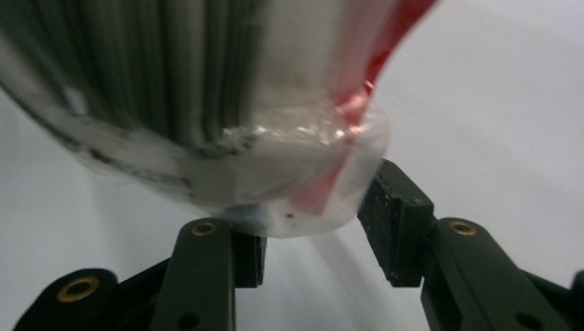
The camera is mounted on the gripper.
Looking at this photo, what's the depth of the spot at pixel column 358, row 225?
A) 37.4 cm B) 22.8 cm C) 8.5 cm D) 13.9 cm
D) 13.9 cm
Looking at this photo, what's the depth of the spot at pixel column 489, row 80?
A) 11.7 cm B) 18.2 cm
B) 18.2 cm
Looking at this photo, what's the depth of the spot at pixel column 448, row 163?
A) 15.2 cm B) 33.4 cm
A) 15.2 cm
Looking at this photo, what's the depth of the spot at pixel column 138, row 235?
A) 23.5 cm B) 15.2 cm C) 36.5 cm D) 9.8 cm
B) 15.2 cm
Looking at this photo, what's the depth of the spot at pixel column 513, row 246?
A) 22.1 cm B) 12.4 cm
B) 12.4 cm
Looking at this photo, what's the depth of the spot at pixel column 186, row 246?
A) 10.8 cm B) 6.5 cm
B) 6.5 cm
